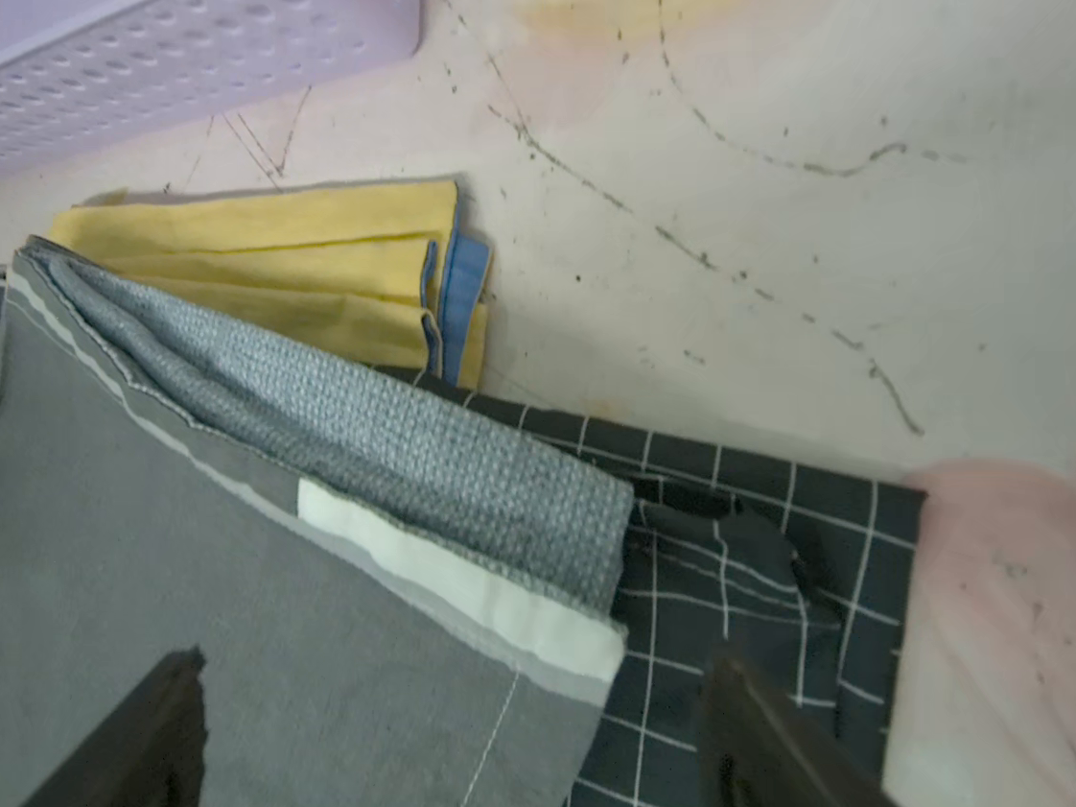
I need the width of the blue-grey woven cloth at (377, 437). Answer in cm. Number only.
3.2
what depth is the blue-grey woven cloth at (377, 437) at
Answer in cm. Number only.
17.8
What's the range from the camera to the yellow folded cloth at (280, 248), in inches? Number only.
10.0
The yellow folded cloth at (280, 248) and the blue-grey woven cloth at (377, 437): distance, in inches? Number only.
4.1
